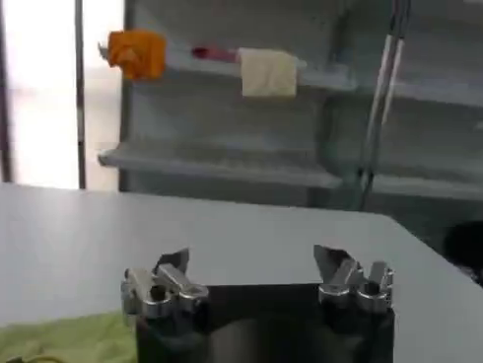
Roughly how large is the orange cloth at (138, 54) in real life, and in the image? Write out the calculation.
Physical span ≈ 18.0 cm
Endpoints: (108, 54), (165, 54)
Span in the image = 165 - 108 = 57 px
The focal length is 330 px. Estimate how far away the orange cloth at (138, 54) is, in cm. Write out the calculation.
Distance from the camera = focal length × physical span / span in the image = 330 × 18.0 / 57 = 104.2 cm
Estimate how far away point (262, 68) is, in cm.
110.4
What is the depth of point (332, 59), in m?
1.459
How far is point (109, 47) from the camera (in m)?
1.056
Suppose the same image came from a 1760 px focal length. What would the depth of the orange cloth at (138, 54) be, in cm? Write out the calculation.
Distance from the camera = focal length × physical span / span in the image = 1760 × 18.0 / 57 = 555.8 cm
